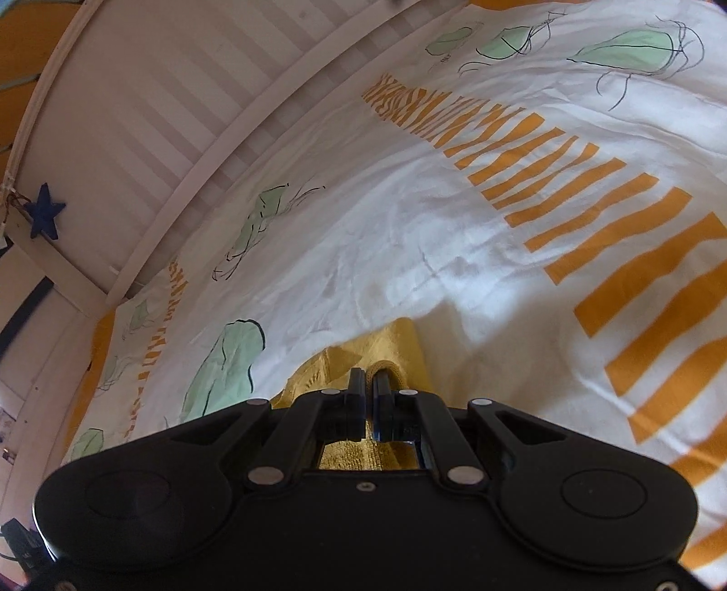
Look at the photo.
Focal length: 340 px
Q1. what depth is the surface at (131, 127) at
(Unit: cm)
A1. Around 80.6 cm.

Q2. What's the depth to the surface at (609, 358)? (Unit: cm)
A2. Around 10.9 cm.

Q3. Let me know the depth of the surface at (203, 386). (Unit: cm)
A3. Around 41.4 cm.

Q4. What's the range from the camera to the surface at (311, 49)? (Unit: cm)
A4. Around 75.9 cm.

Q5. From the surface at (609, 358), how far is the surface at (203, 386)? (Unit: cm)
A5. Around 45.4 cm.

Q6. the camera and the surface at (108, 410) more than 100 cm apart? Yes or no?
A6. No.

